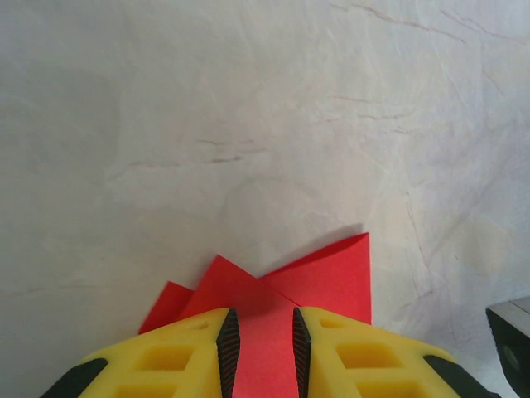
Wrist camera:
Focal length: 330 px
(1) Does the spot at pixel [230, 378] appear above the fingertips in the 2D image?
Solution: no
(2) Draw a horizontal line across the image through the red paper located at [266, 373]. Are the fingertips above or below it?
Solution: above
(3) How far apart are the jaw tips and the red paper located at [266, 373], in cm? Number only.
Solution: 2.6
